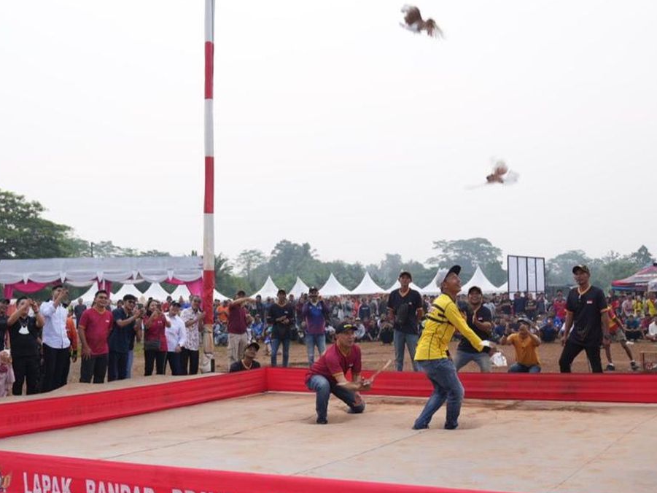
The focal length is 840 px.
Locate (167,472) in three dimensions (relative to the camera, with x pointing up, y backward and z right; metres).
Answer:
(-1.58, -5.84, -1.13)

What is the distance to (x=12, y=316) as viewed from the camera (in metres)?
11.6

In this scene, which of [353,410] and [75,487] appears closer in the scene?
[75,487]

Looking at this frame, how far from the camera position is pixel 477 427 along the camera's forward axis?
373 inches

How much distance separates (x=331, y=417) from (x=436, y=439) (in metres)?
2.25

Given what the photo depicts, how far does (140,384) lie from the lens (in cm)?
1183

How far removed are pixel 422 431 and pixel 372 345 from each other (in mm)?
19319

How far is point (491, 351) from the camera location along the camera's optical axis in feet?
33.1

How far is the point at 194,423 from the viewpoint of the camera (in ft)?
34.6

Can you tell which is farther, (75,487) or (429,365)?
(429,365)

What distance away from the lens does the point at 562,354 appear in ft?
38.5

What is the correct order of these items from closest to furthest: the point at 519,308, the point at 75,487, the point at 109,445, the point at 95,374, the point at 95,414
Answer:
the point at 75,487, the point at 109,445, the point at 95,414, the point at 95,374, the point at 519,308

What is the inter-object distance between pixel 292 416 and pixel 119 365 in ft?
13.8

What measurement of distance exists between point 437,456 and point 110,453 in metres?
3.26

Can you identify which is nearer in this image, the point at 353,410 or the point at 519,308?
the point at 353,410

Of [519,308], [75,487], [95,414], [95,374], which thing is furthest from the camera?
[519,308]

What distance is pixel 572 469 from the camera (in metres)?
7.05

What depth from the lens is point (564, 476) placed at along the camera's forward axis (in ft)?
22.2

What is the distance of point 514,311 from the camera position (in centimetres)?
3146

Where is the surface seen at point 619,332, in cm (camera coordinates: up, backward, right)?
(-181, -1765, 610)

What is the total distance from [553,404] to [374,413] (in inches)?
94.9

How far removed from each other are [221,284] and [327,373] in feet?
174

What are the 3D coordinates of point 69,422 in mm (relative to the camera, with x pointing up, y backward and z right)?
(-2186, -10341, -3213)
